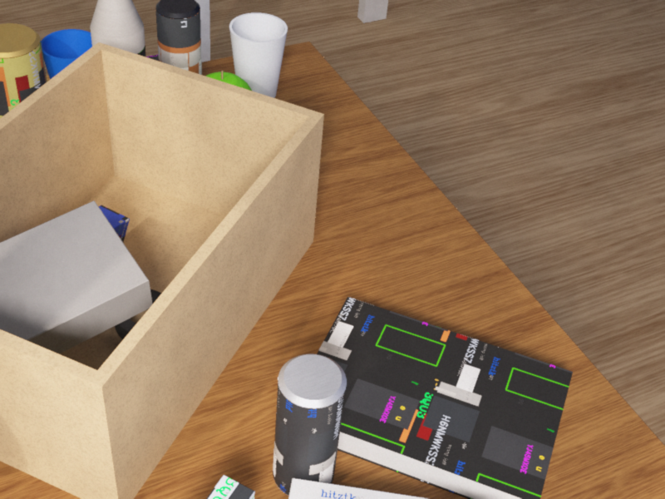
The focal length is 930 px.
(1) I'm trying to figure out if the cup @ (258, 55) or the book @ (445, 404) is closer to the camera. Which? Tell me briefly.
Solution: Closer: the book
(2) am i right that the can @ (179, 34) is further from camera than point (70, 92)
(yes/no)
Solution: yes
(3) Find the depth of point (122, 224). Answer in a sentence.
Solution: It's 36.3in away.
